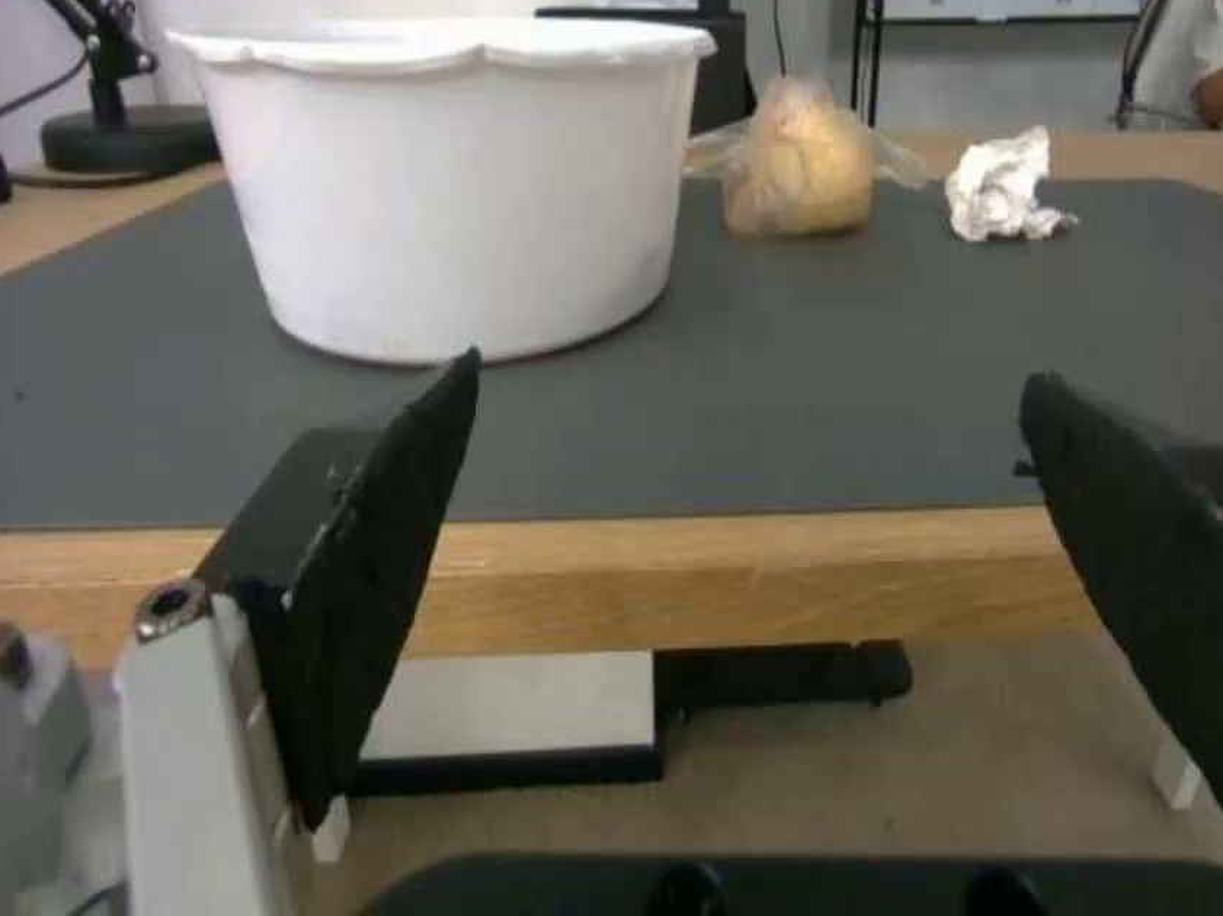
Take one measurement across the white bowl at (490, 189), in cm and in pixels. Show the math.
Physical size: about 18.0 cm
Edge pixels: (236, 196), (678, 185)
Apparent size = sqrt((678 - 236)^2 + (196 - 185)^2) = 442 px
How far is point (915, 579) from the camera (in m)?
0.207
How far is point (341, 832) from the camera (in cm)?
103.9
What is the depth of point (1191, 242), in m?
0.450
